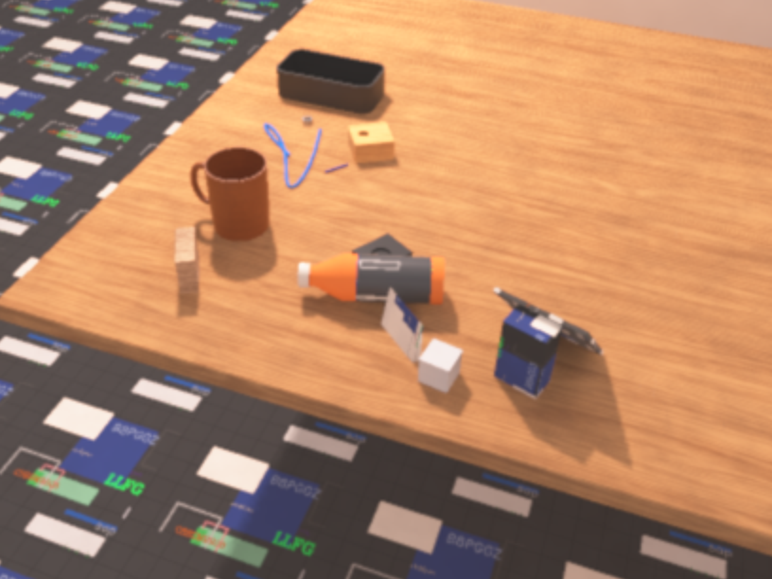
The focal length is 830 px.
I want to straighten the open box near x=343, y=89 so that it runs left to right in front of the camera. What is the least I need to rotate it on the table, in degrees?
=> 20
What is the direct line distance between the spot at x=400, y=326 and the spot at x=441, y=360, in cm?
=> 7.9
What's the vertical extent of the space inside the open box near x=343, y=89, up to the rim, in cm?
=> 4.7
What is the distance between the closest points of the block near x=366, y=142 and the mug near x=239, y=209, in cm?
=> 18.1
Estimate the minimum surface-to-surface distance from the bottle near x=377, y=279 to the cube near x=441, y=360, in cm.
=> 7.8
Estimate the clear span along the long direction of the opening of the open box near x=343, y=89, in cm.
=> 16.9
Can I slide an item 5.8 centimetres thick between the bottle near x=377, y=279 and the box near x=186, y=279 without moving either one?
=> Yep.
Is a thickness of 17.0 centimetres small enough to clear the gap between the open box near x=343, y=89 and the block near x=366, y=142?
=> Nope.
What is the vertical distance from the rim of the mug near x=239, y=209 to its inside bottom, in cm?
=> 9.3
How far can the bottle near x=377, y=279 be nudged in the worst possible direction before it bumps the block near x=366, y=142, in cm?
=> 26.9
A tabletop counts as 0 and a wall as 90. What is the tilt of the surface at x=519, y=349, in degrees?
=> 90
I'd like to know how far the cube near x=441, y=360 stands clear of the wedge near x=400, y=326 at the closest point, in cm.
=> 1.2
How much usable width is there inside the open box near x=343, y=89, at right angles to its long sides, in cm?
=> 8.6
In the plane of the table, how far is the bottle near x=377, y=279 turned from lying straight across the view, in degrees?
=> 2
